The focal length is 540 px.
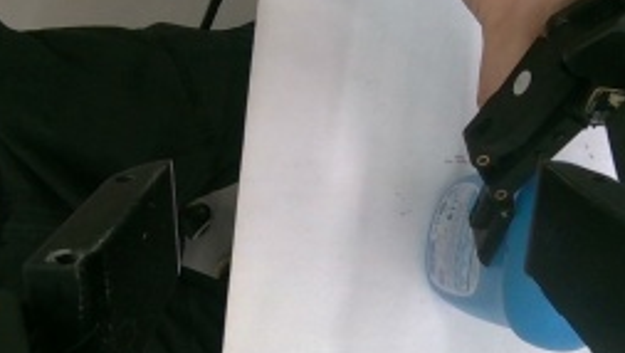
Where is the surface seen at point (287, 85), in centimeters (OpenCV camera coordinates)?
(-1.9, -6.9, 40.5)

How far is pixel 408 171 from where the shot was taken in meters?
0.402

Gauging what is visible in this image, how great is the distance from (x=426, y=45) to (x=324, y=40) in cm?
7.9

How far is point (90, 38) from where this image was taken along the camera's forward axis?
1.664 feet

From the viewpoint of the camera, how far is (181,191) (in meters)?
0.534

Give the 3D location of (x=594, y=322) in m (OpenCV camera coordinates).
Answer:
(0.045, 0.023, 0.087)

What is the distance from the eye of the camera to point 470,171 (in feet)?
1.326

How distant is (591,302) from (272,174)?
31.7 cm

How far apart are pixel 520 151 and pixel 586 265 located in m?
0.142

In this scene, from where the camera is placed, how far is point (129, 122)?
1.605 feet

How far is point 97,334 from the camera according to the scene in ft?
0.237

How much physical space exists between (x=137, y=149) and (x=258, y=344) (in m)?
0.222

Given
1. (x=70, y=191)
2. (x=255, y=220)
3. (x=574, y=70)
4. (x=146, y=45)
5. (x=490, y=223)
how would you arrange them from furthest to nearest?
(x=146, y=45)
(x=70, y=191)
(x=255, y=220)
(x=490, y=223)
(x=574, y=70)

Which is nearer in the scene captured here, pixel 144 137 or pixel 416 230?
pixel 416 230

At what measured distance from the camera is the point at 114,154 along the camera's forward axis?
48.7 cm

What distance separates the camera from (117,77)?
0.493 metres

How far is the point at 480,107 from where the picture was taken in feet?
0.794

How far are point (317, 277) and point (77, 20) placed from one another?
3.113 ft

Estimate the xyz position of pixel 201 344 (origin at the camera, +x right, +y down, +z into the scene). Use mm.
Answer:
(-101, 153, 490)

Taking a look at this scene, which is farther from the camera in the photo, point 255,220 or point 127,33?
point 127,33

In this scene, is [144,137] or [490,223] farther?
[144,137]

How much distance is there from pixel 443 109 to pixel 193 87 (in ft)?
0.794

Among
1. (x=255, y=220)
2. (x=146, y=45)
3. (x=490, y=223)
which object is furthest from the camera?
(x=146, y=45)
